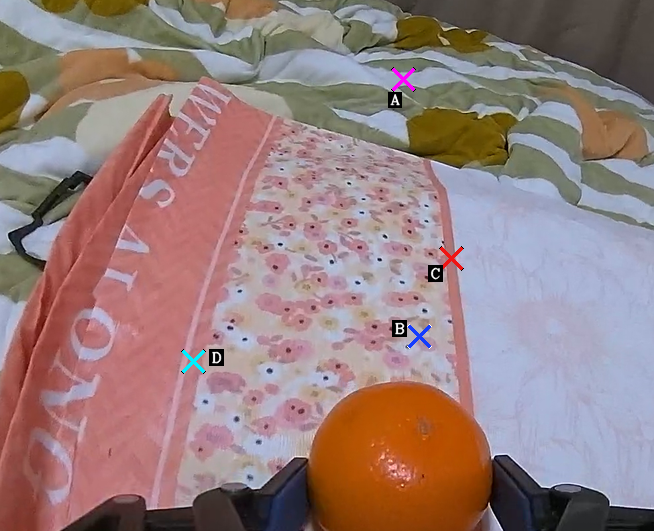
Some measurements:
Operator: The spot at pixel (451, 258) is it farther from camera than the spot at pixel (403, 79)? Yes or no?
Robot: no
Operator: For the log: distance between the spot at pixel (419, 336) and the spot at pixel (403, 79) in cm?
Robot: roughly 71.2 cm
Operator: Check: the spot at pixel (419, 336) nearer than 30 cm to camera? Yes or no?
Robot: yes
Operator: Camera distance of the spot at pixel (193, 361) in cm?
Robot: roughly 18.9 cm
